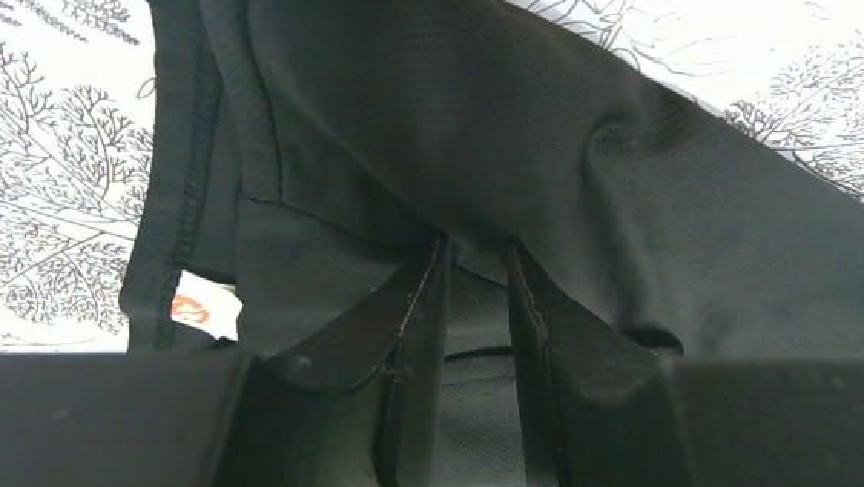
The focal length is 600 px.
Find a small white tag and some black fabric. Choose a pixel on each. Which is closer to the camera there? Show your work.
Small white tag: at (206, 304), depth ≈ 16.0 cm
Black fabric: at (356, 105), depth ≈ 11.6 cm
Comparison: 11.6 < 16.0
Closer to the camera: black fabric
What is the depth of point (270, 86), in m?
0.12
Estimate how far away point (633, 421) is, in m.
0.04
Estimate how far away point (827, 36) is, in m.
0.11
